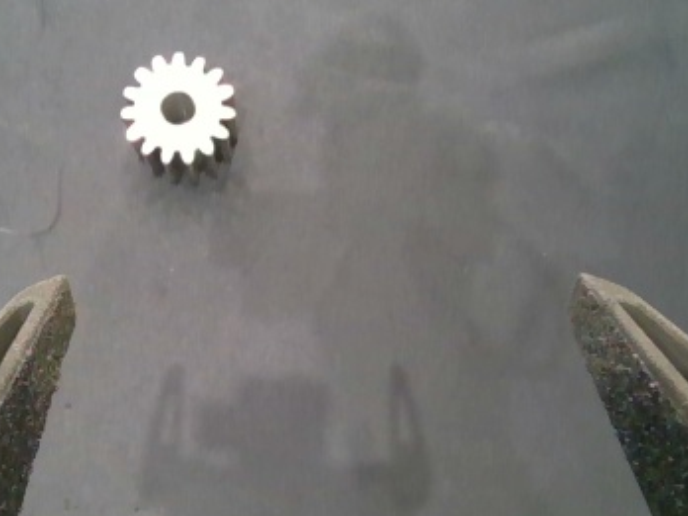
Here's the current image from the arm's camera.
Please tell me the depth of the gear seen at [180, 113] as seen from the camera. ~0.29m
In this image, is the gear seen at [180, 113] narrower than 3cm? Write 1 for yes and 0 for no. 0
